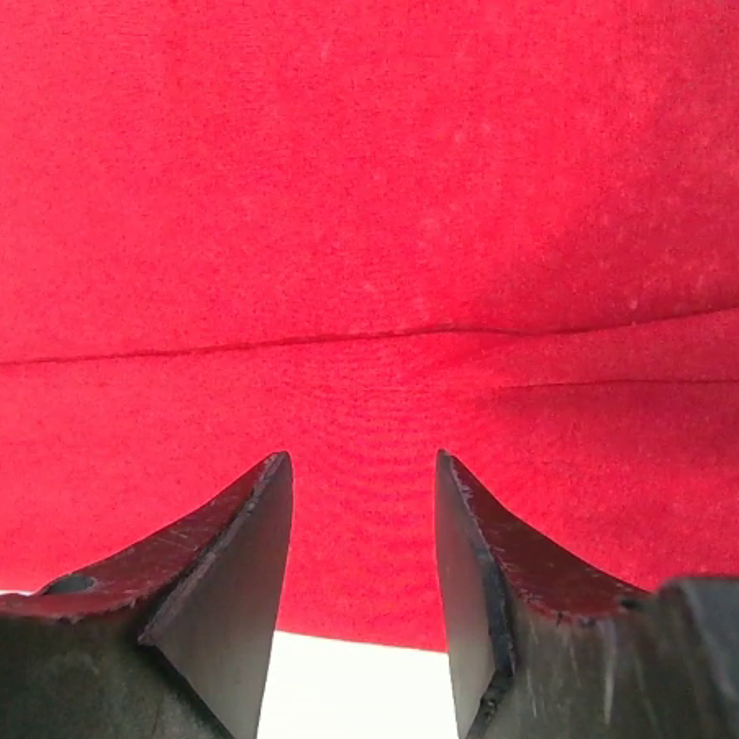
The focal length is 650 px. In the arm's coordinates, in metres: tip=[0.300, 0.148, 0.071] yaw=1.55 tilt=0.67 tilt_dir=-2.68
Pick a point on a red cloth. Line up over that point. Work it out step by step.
Red cloth: pixel (564, 244)
Going straight down, the gripper lands at: (434, 397)
Gap right in the image ≈ 0.037 m
Gap up in the image ≈ 0.048 m
Image right, in the arm's axes = (cos(yaw), sin(yaw)) = (cos(1.55), sin(1.55)) = (0.021, 1.000)
Image up, in the arm's axes = (-sin(yaw), cos(yaw)) = (-1.000, 0.021)
Move = gap right × image right + gap up × image up = 0.037 × (0.021, 1.000) + 0.048 × (-1.000, 0.021) = (-0.047, 0.038) m
Target = tip + move = (0.300, 0.148) + (-0.047, 0.038) = (0.253, 0.186) m
Length of the move = √((-0.047)² + 0.038²) = 0.060 m
Lined up before the move (within 0.02 m)? 0.060 ≥ 0.02, so no
